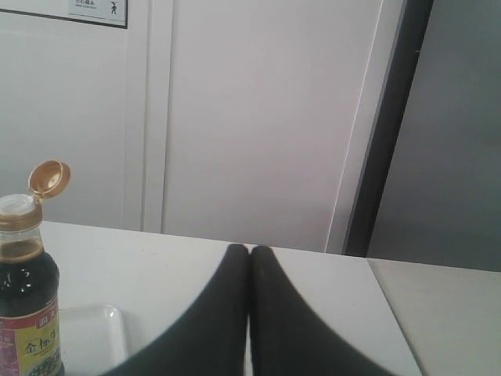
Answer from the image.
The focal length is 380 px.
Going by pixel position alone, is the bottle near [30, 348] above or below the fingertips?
Below.
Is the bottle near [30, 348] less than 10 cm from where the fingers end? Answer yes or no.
No.
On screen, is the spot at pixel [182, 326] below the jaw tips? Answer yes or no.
Yes.
